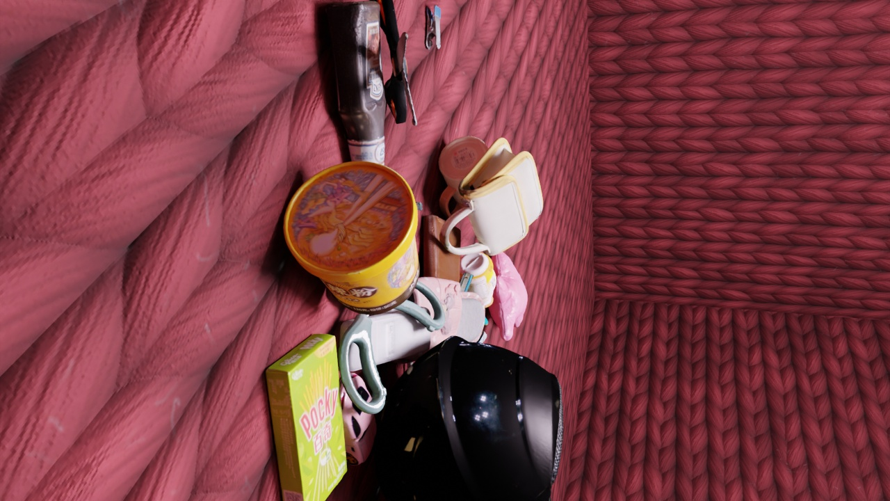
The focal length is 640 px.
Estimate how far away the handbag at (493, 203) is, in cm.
93.6
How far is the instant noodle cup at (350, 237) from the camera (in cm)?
60.5
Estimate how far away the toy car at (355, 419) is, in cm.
69.7
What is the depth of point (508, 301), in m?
1.243
